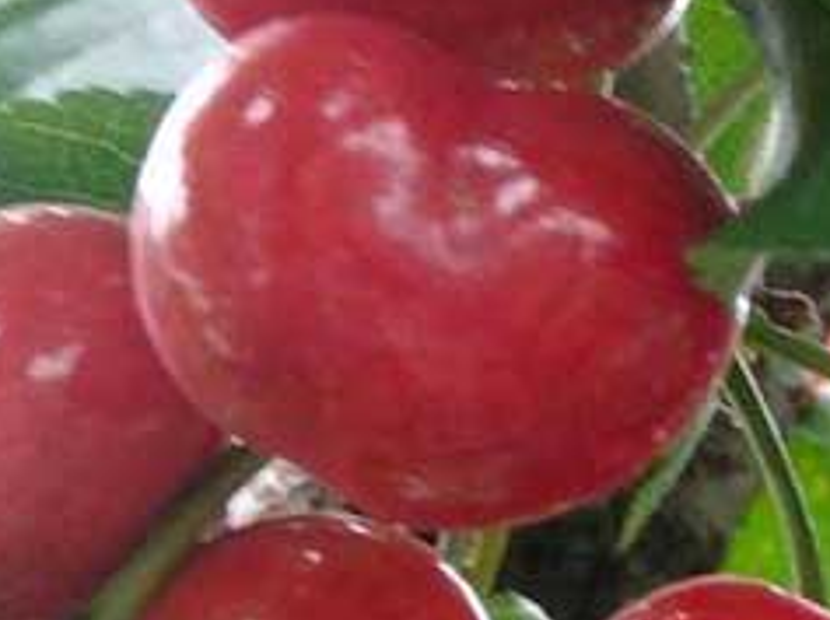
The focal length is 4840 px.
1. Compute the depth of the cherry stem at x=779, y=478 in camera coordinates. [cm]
24.9 cm
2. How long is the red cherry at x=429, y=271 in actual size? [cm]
2.6 cm
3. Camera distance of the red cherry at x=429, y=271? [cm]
20.4 cm
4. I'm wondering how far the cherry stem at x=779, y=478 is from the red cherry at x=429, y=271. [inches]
1.9 in
